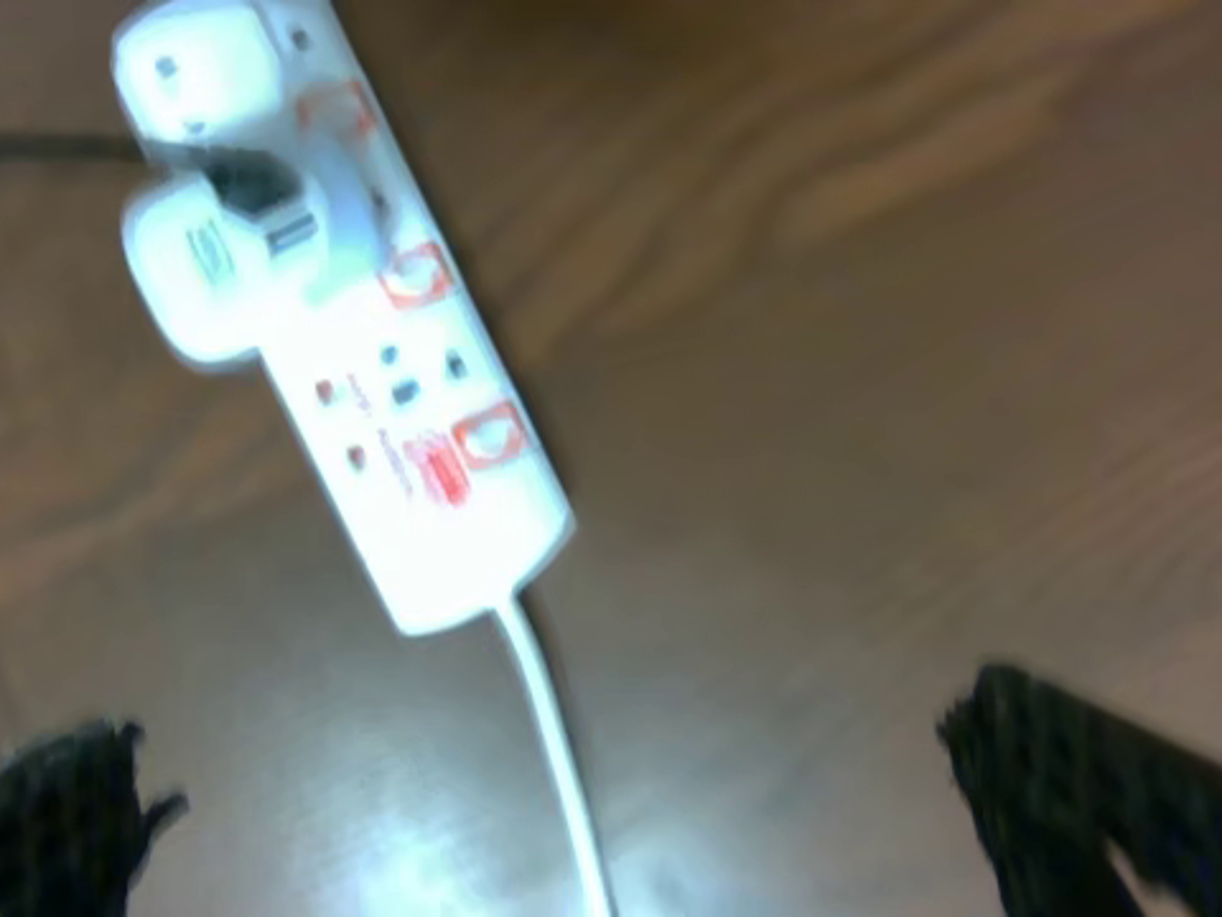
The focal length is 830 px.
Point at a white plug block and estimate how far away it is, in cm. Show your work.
Position in the image: (197, 54)
Endpoints: (117, 82), (281, 61)
Span in pixels = sqrt((281 - 117)**2 + (82 - 61)**2) = 165 px
Real span ~ 5.1 cm
Distance = focal length * real span / span in pixels = 830 * 5.1 / 165 = 25.7 cm
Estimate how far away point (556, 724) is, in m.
0.283
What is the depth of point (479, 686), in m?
0.289
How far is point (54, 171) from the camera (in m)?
0.277
